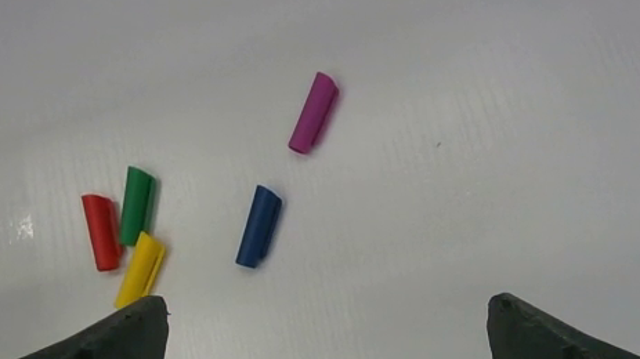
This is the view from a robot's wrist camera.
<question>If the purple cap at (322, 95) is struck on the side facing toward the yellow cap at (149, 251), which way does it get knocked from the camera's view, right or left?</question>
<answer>right</answer>
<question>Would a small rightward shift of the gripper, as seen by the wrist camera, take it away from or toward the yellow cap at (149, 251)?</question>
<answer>away from</answer>
